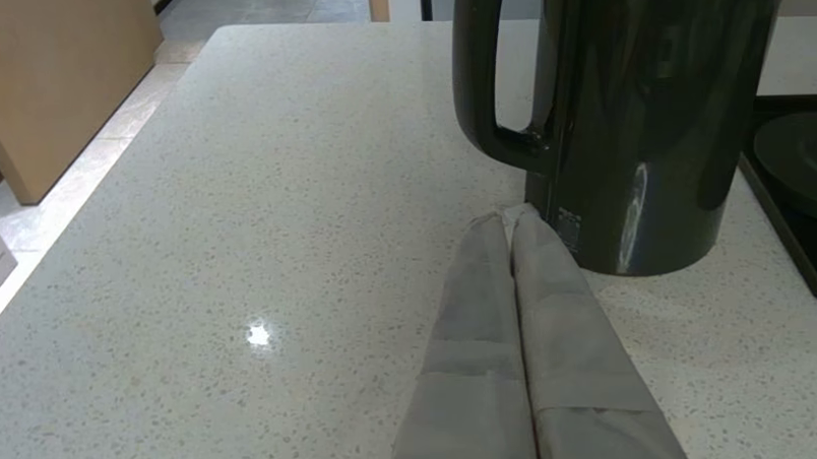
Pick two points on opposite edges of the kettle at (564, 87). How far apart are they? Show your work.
Physical size ≈ 17.1 cm
Endpoints: (453, 87), (757, 87)
Apparent size = 757 − 453 = 304 px
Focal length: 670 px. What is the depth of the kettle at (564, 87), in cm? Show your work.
Distance from the camera = focal length × physical size / apparent size = 670 × 17.1 / 304 = 37.7 cm
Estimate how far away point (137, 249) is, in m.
0.502
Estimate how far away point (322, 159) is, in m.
0.584
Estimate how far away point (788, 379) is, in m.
0.384
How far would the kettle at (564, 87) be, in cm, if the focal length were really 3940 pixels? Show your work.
Distance from the camera = focal length × physical size / apparent size = 3940 × 17.1 / 304 = 221.6 cm
